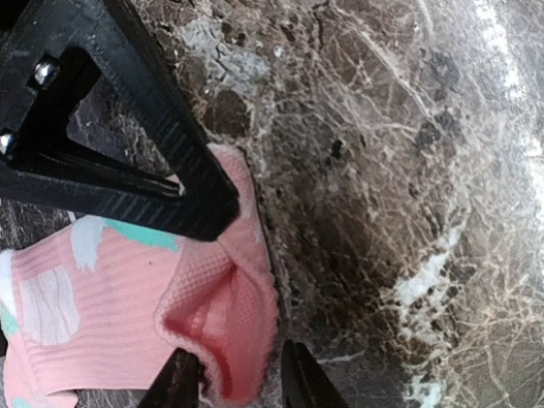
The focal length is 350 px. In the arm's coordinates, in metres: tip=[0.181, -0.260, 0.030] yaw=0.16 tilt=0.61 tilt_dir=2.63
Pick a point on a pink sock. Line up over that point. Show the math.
Pink sock: at (101, 299)
Going straight down, the gripper lands at: (257, 342)
Error right in the image ≈ -0.078 m
Error up in the image ≈ -0.004 m
Image right, in the arm's axes = (cos(yaw), sin(yaw)) = (cos(0.16), sin(0.16)) = (0.987, 0.159)
Image up, in the arm's axes = (-sin(yaw), cos(yaw)) = (-0.159, 0.987)
Move = error right · image right + error up · image up = -0.078 · (0.987, 0.159) + (-0.004) · (-0.159, 0.987) = (-0.076, -0.016) m
Goal = tip + move = (0.181, -0.260) + (-0.076, -0.016) = (0.105, -0.276) m
Distance to move = √((-0.076)² + (-0.016)²) = 0.078 m
Lined up before the move (within 0.02 m)? 0.078 ≥ 0.02, so no
